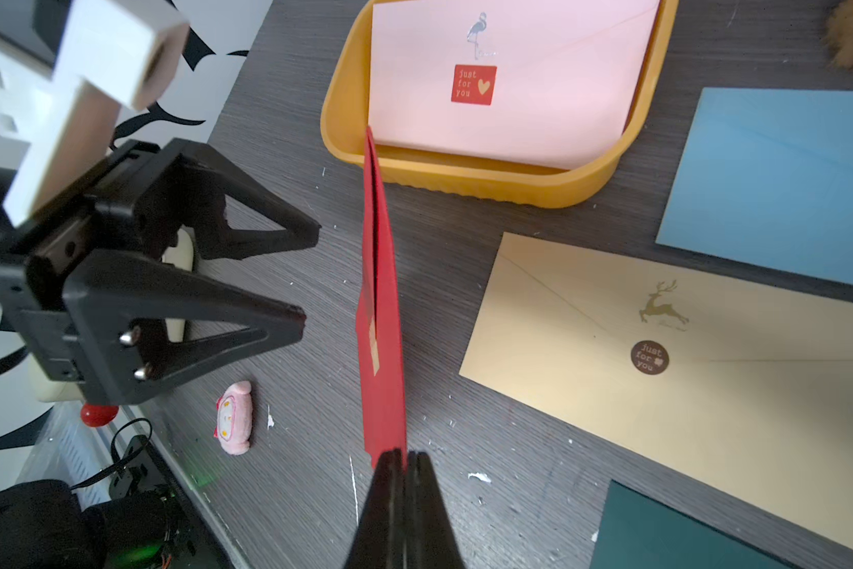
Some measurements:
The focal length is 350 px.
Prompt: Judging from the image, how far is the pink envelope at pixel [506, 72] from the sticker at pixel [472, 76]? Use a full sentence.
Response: From the pink envelope at pixel [506, 72] to the sticker at pixel [472, 76] it is 2.8 cm.

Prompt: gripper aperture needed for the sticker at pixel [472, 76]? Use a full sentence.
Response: The width across the sticker at pixel [472, 76] works out to 3.3 cm.

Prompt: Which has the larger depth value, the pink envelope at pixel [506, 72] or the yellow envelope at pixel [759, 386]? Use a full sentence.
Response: Ranking the pink envelope at pixel [506, 72] and the yellow envelope at pixel [759, 386] by depth, the farther comes out as the pink envelope.

